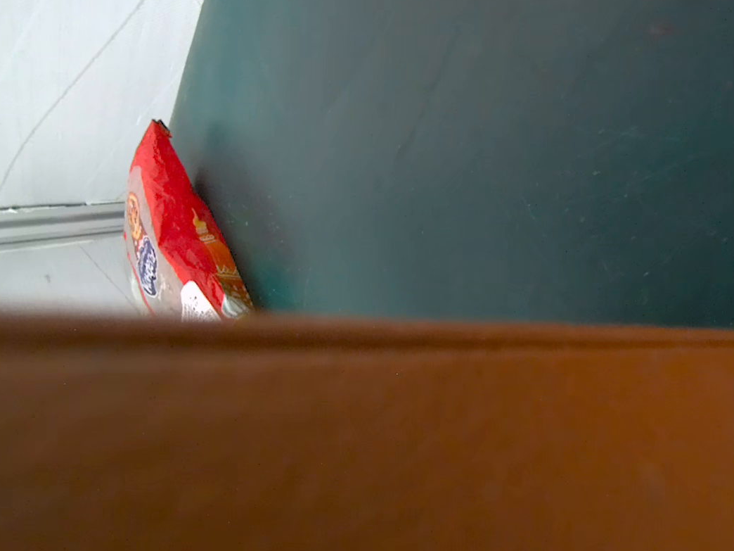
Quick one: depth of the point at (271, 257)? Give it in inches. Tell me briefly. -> Depth: 16.8 inches.
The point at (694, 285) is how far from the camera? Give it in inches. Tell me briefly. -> Depth: 5.4 inches.
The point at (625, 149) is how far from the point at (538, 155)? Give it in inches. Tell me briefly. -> approx 1.6 inches
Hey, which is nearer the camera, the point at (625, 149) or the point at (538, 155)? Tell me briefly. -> the point at (625, 149)
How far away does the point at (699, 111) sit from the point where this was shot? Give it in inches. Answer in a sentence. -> Its depth is about 5.1 inches.
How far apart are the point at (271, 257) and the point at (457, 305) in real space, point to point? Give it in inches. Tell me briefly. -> Looks like 8.7 inches.
